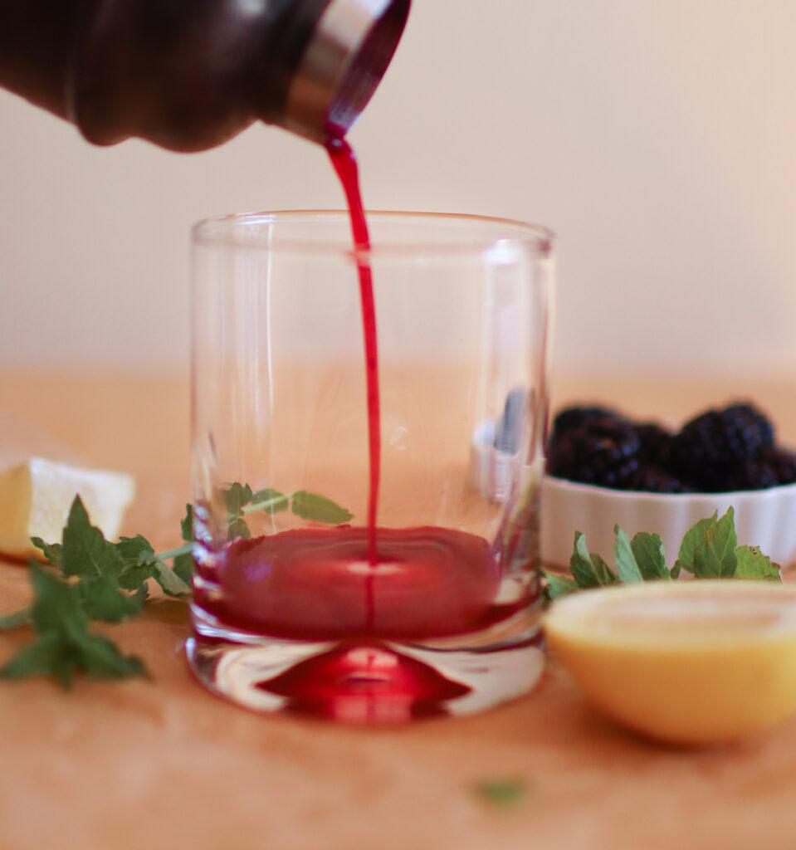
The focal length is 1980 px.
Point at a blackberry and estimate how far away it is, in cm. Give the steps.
Pixel: (720, 445)
Endpoints: (675, 471), (767, 419)
Apparent span = √((767 - 675)² + (471 - 419)²) = 106 px
Physical span ≈ 3.0 cm
Depth = focal length · physical span / apparent span = 1980 · 3.0 / 106 = 56.0 cm
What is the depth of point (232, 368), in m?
0.422
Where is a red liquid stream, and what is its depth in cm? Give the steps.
Pixel: (367, 302)
Endpoints: (343, 139), (377, 560)
Apparent span = √((377 - 343)² + (560 - 139)²) = 422 px
Physical span ≈ 9.1 cm
Depth = focal length · physical span / apparent span = 1980 · 9.1 / 422 = 42.7 cm
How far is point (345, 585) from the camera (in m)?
0.419
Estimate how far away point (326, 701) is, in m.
0.411
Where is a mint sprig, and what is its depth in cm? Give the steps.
Pixel: (651, 559)
Endpoints: (544, 571), (759, 549)
Apparent span = √((759 - 544)² + (571 - 549)²) = 216 px
Physical span ≈ 4.9 cm
Depth = focal length · physical span / apparent span = 1980 · 4.9 / 216 = 44.9 cm
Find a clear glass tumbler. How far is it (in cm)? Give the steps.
Pixel: (319, 462)
Endpoints: (362, 721), (374, 216)
Apparent span = √((374 - 362)² + (721 - 216)²) = 505 px
Physical span ≈ 10.8 cm
Depth = focal length · physical span / apparent span = 1980 · 10.8 / 505 = 42.3 cm
